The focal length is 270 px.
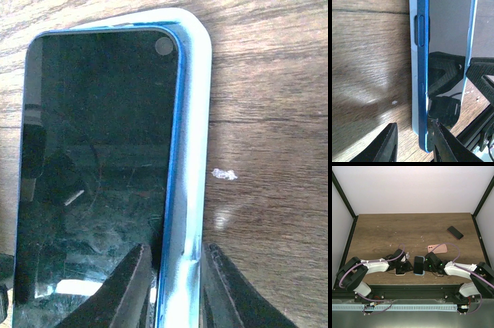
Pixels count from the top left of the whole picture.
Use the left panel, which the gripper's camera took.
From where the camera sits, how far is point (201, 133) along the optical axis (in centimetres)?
9.5

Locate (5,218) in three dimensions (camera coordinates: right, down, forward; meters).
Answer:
(-0.098, 0.034, 0.166)

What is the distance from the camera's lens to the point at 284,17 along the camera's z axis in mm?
87

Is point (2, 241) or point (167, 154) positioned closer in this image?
point (167, 154)

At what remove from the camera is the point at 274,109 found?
0.090m

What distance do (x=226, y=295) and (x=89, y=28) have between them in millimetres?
105

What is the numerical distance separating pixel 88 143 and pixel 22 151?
35 millimetres

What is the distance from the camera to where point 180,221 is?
0.097 m

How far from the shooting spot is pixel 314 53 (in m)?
0.083

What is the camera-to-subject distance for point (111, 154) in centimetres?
10.3

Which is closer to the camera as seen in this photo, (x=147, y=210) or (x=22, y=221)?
(x=147, y=210)

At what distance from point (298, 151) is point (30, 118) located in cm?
10.8

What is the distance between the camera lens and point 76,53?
0.107 m

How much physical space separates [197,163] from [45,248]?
76mm

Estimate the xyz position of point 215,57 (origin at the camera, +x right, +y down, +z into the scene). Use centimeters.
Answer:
(1.9, -4.0, 9.8)

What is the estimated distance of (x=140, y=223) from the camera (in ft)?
0.327

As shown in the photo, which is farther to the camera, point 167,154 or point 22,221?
point 22,221
